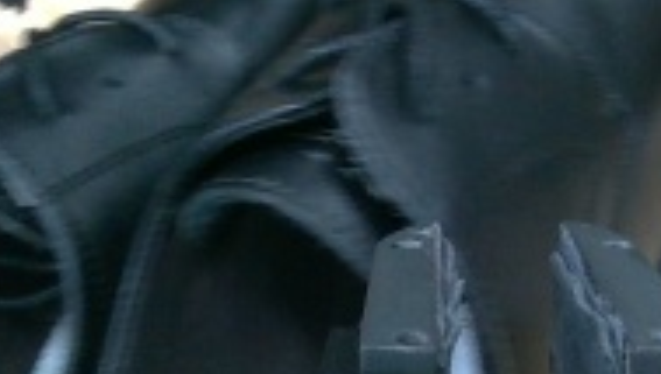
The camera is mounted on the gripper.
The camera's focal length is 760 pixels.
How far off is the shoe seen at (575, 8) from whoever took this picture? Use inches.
around 6.5 in
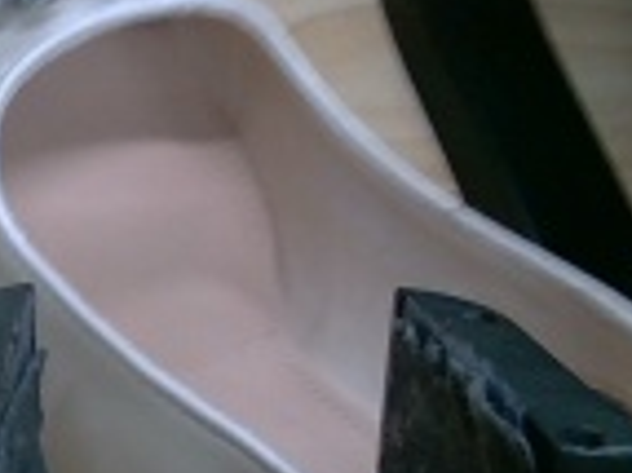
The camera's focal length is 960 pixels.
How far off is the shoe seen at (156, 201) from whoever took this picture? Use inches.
around 7.3 in
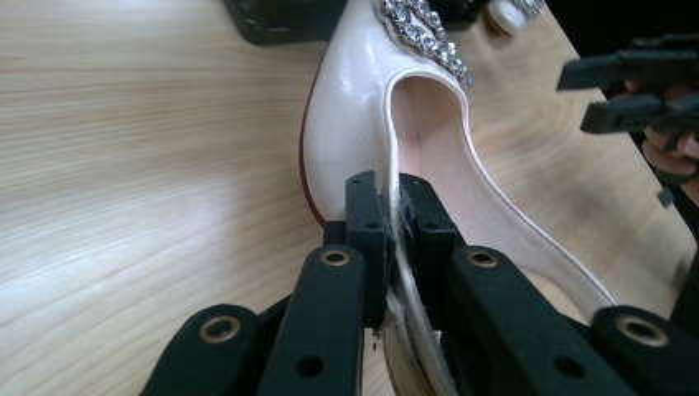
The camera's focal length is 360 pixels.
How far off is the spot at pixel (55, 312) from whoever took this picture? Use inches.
around 5.2 in
